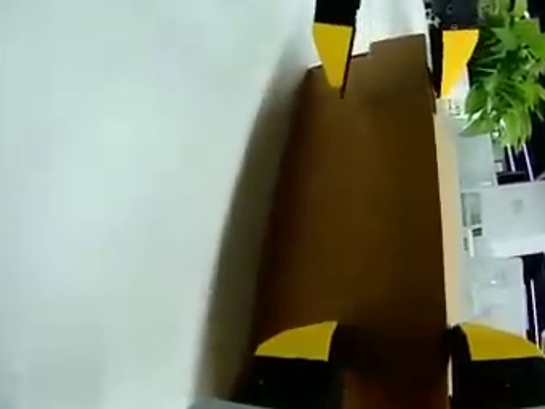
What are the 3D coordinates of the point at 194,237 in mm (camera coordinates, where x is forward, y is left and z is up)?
(142, 34, -14)

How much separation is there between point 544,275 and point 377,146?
5.933m

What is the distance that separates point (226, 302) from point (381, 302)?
0.232 ft

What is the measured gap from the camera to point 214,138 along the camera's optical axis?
6.21 inches

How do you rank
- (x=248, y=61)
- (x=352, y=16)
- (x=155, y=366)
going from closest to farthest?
1. (x=155, y=366)
2. (x=352, y=16)
3. (x=248, y=61)

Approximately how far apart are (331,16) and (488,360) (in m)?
0.167

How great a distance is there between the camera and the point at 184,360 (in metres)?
0.125

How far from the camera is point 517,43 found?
465 millimetres

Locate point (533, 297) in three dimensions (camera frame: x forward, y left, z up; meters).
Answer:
(4.197, -4.140, -1.712)

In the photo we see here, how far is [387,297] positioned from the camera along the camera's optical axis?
119mm

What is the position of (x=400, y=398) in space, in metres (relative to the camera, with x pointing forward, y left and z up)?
(0.096, -0.038, -0.068)

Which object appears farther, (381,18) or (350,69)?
(381,18)

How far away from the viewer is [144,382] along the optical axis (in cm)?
10.7

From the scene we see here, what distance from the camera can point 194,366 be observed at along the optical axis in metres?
0.128

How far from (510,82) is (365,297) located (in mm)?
646

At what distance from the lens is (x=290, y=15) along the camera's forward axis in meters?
0.222

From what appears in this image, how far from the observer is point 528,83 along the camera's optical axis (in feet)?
1.655

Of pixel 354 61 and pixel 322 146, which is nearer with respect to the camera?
pixel 322 146

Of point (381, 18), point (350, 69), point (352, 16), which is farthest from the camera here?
point (381, 18)

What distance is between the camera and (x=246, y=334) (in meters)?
0.160

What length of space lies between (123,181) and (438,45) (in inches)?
6.67

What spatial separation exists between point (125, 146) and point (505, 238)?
5362mm
